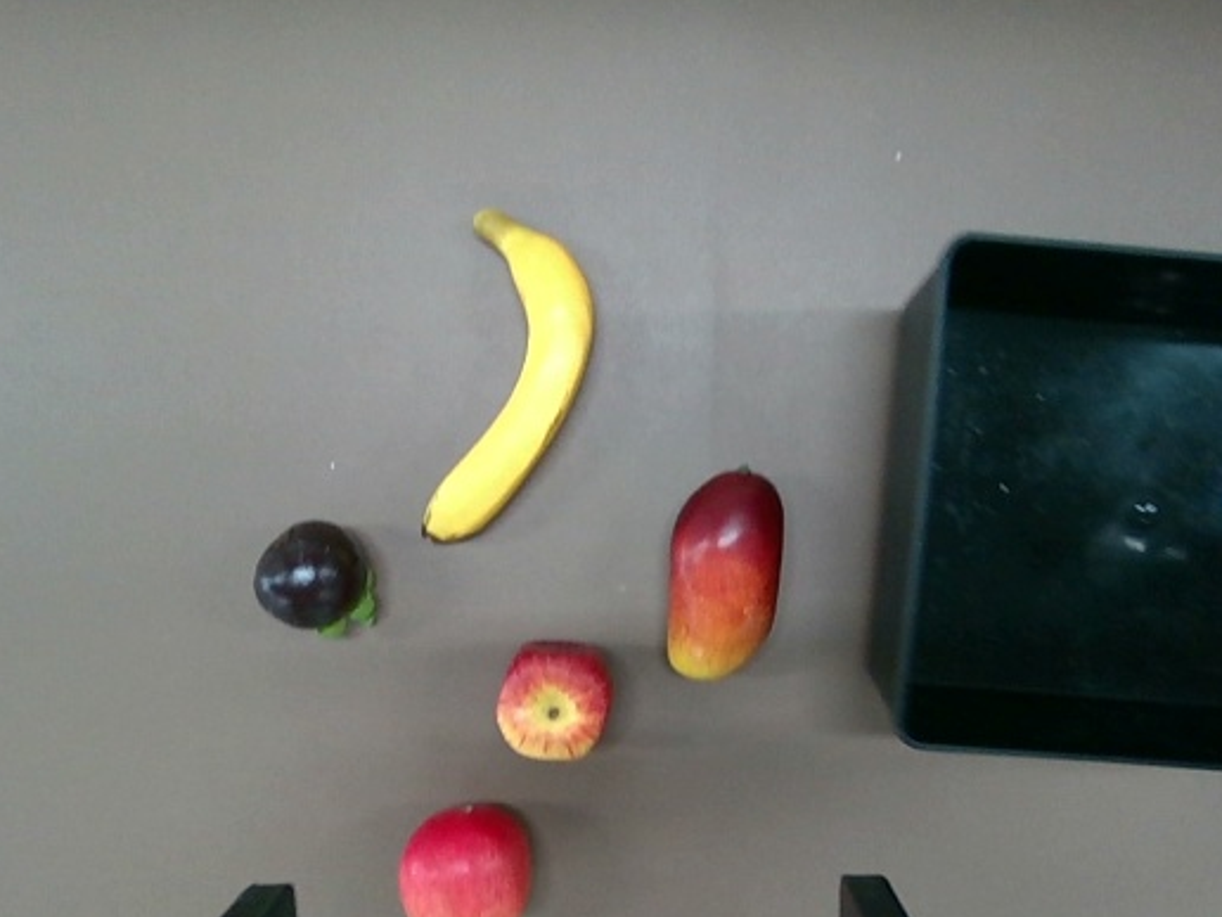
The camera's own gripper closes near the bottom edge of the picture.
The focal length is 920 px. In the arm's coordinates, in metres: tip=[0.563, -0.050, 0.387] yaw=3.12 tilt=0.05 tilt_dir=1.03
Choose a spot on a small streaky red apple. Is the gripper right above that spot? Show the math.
Small streaky red apple: at (560, 690)
Where the gripper would land: (631, 571)
Error right in the image ≈ -0.039 m
Error up in the image ≈ -0.057 m
Image right, in the arm's axes = (cos(yaw), sin(yaw)) = (cos(3.12), sin(3.12)) = (-1.000, 0.022)
Image up, in the arm's axes = (-sin(yaw), cos(yaw)) = (-0.022, -1.000)
Move = error right × image right + error up × image up = -0.039 × (-1.000, 0.022) + (-0.057) × (-0.022, -1.000) = (0.040, 0.056) m
New position = tip + move = (0.563, -0.050) + (0.040, 0.056) = (0.603, 0.006) m
Length of the move = √(0.040² + 0.056²) = 0.069 m
Lined up (within 0.02 m)? 0.069 ≥ 0.02, so no
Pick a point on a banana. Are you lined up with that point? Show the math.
Banana: at (496, 465)
Where the gripper would land: (631, 571)
Error right in the image ≈ -0.073 m
Error up in the image ≈ 0.065 m
Image right, in the arm's axes = (cos(yaw), sin(yaw)) = (cos(3.12), sin(3.12)) = (-1.000, 0.022)
Image up, in the arm's axes = (-sin(yaw), cos(yaw)) = (-0.022, -1.000)
Move = error right × image right + error up × image up = -0.073 × (-1.000, 0.022) + 0.065 × (-0.022, -1.000) = (0.072, -0.067) m
New position = tip + move = (0.563, -0.050) + (0.072, -0.067) = (0.635, -0.117) m
Length of the move = √(0.072² + (-0.067)²) = 0.098 m
Lined up (within 0.02 m)? 0.098 ≥ 0.02, so no
